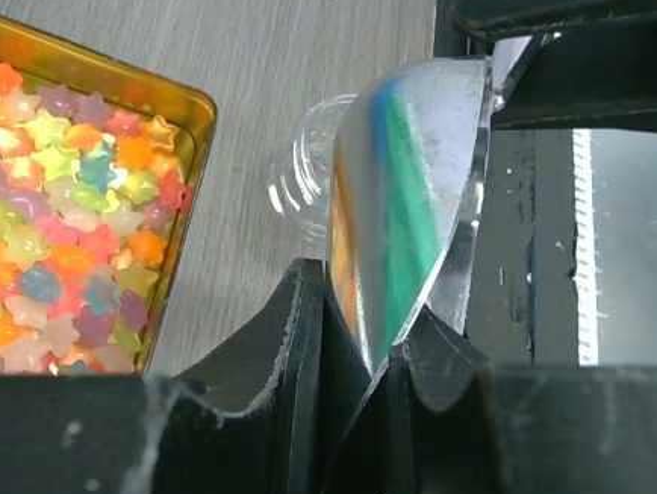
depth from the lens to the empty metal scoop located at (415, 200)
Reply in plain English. 11.1 cm, roughly.
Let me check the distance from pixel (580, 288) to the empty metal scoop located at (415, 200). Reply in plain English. Looks like 40.2 cm.
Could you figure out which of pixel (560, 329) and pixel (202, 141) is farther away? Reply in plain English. pixel (560, 329)
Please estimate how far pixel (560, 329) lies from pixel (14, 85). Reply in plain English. Just about 39.4 cm.
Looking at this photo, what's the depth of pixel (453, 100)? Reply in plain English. Roughly 12.5 cm from the viewpoint.
